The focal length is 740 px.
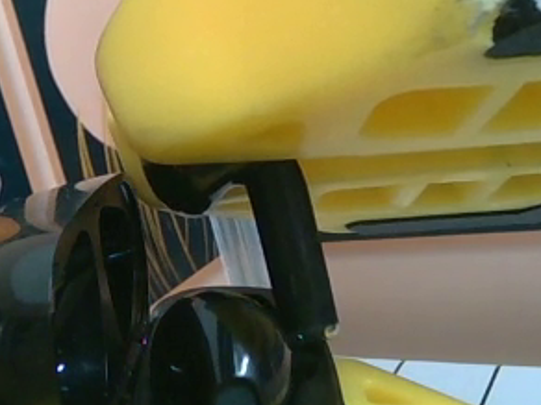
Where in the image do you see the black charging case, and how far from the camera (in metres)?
[32, 324], 0.063 metres

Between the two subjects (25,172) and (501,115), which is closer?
(501,115)

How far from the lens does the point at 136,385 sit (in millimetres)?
72

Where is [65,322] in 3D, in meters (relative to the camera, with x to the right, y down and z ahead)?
(-0.018, 0.011, 0.065)

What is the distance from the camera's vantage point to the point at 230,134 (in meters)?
0.07

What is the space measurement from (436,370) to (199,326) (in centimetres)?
74.3

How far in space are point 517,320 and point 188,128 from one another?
797 mm

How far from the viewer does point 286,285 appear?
77 mm

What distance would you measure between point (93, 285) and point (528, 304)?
783 millimetres

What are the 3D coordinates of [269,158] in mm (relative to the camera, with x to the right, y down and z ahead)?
(0, -5, 74)

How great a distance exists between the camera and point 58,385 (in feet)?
0.20

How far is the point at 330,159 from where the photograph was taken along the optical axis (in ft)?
0.27

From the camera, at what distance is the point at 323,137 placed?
2.74 inches

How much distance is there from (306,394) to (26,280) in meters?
0.03

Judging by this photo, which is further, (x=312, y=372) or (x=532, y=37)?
(x=312, y=372)

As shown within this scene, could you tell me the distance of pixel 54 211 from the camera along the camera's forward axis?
75mm

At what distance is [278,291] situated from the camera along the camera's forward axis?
0.08 metres

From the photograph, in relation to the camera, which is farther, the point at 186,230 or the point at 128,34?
the point at 186,230

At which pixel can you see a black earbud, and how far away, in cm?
(291,241), 7.7 cm
